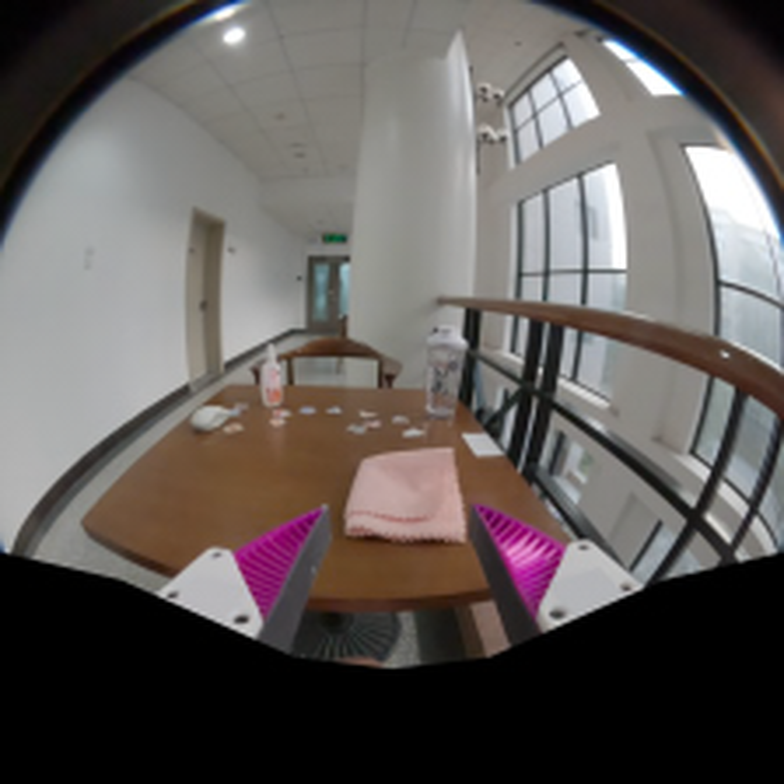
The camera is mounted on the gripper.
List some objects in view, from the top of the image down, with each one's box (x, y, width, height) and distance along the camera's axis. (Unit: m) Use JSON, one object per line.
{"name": "clear plastic bottle", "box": [427, 326, 42, 94], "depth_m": 0.638}
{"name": "brown wooden chair", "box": [248, 336, 154, 52], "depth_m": 1.180}
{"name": "clear plastic bottle", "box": [259, 343, 25, 67], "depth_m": 0.693}
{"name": "white computer mouse", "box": [189, 406, 45, 24], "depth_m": 0.556}
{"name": "small white paper scrap", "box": [462, 434, 42, 24], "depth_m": 0.577}
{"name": "pink cloth", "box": [346, 448, 120, 94], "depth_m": 0.398}

